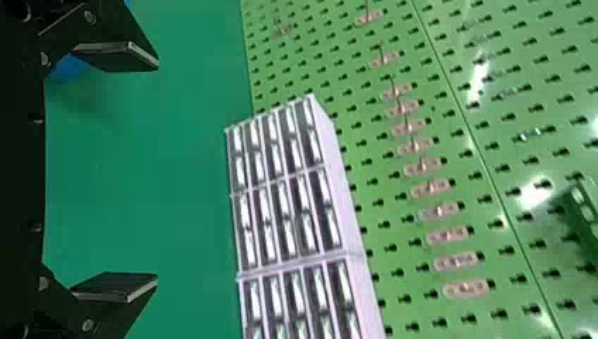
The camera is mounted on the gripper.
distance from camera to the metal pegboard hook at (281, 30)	94.4 centimeters
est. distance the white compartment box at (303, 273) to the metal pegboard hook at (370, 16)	69.5 centimeters
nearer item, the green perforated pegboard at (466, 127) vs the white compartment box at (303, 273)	The white compartment box
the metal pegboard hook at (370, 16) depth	82.6 centimeters
